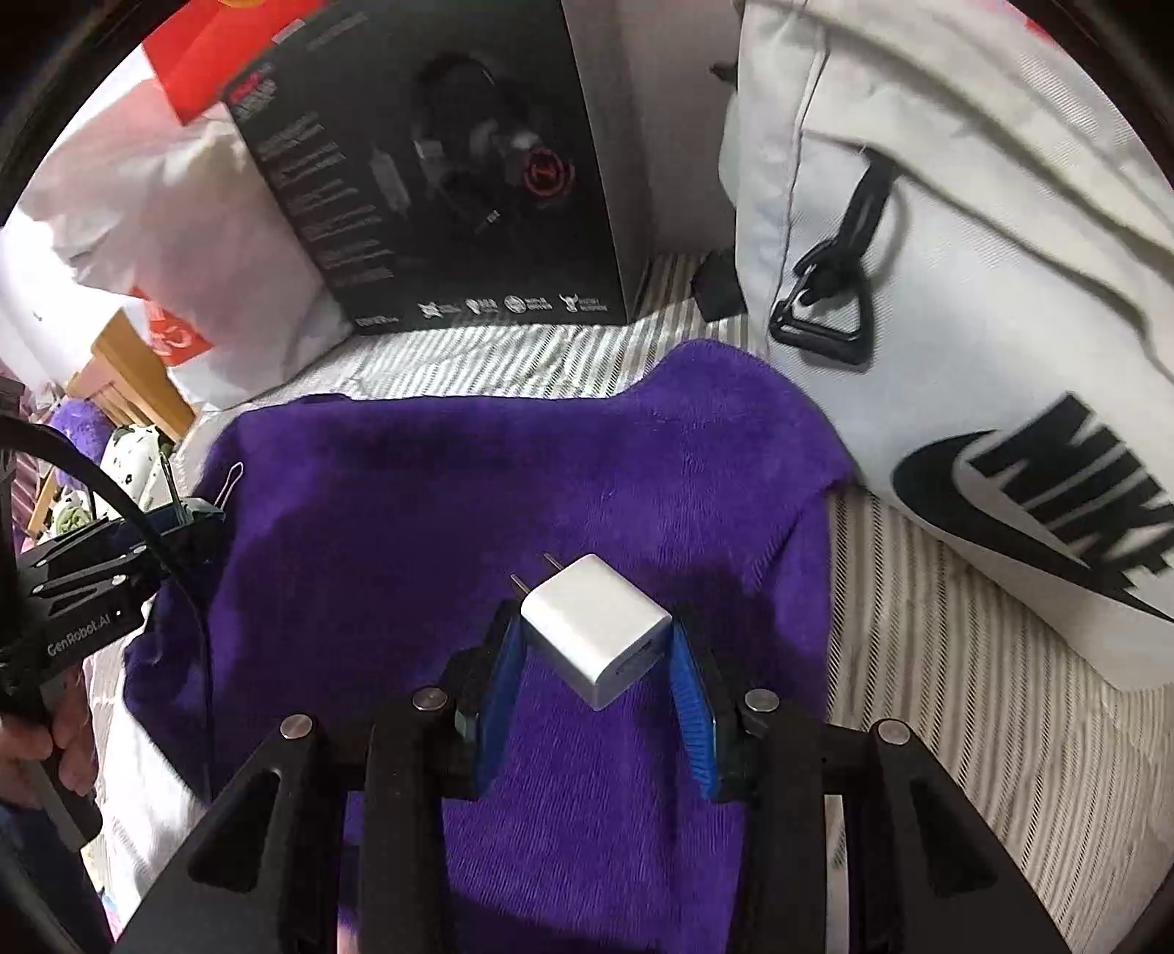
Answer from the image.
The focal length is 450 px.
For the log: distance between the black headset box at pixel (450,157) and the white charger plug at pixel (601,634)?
218 mm.
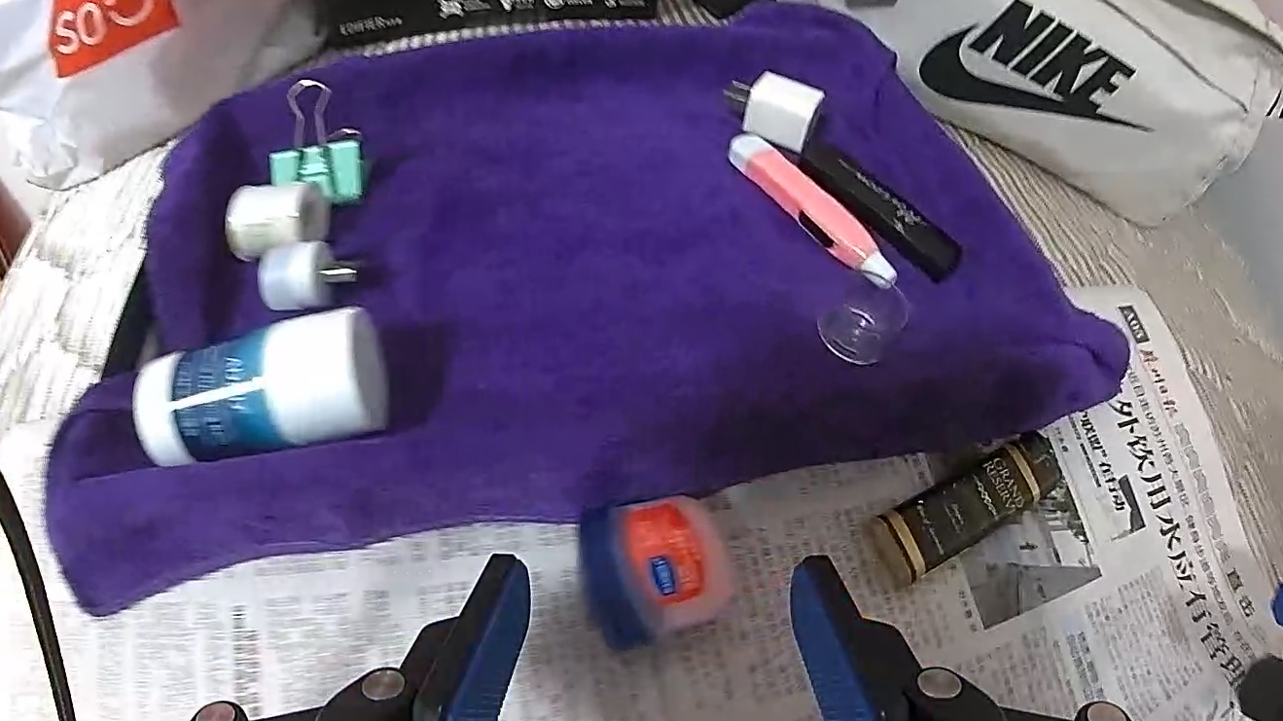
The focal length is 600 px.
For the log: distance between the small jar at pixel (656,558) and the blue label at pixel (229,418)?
120 mm.
